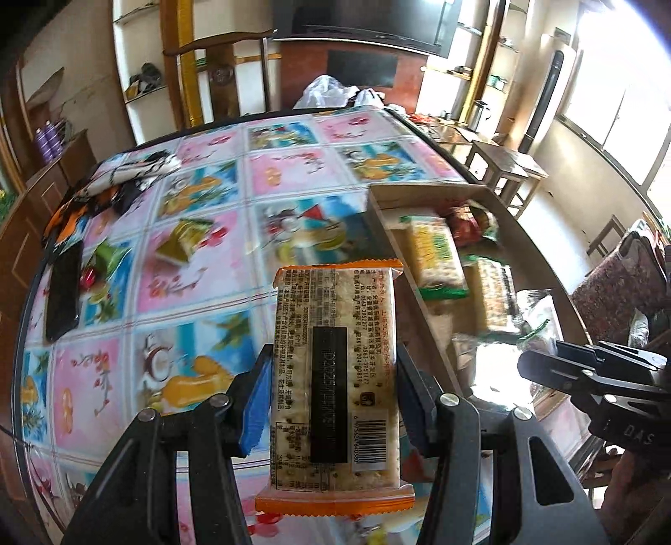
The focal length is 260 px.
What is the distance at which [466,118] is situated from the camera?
5.765ft

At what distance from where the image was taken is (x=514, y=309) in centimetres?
22.0

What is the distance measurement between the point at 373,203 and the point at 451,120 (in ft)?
7.397

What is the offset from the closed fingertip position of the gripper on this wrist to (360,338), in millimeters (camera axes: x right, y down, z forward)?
(12, -11, -21)

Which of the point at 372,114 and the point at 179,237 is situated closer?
the point at 179,237

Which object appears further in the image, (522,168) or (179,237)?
(522,168)

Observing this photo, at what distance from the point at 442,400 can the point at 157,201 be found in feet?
1.388

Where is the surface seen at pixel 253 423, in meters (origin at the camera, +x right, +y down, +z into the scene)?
(-0.027, 0.047, 0.075)

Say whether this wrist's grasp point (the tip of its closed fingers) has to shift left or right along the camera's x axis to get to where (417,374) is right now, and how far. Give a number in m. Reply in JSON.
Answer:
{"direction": "right", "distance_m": 0.032}

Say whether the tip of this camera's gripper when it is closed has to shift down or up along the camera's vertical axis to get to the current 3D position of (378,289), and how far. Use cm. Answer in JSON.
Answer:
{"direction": "up", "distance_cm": 3.1}

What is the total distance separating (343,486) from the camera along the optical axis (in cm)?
8.0

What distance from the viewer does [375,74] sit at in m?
1.313

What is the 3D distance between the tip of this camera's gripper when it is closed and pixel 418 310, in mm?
111

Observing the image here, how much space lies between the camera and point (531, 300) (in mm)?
223

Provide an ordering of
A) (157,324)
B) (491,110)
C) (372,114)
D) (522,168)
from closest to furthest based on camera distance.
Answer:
(157,324) → (372,114) → (522,168) → (491,110)

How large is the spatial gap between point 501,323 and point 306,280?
0.667ft

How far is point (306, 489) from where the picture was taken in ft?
0.260

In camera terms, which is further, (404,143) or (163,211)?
(404,143)

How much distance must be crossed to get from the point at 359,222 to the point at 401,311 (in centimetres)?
12.6

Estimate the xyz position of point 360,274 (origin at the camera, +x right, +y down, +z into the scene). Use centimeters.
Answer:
(1.2, -0.4, 12.2)

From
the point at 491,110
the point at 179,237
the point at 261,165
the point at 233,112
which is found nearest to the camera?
the point at 179,237

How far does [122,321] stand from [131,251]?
0.105 meters

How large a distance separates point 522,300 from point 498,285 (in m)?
0.033

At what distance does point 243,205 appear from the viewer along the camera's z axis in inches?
12.24

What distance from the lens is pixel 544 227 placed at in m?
1.647

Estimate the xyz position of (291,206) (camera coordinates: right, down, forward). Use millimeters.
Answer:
(-55, -96, 315)

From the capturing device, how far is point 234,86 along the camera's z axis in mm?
766
